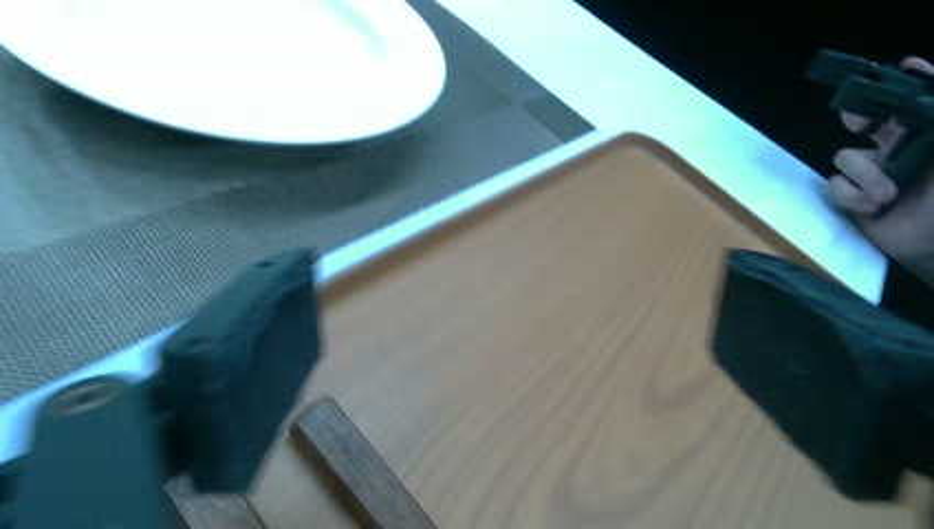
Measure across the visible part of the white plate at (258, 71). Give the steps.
Physical size ≈ 17.6 cm
Opposite edges: (40, 71), (443, 71)
Size in pixels = 443 - 40 = 403 px
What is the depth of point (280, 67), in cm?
26.9
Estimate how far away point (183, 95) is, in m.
0.192
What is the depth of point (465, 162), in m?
0.287
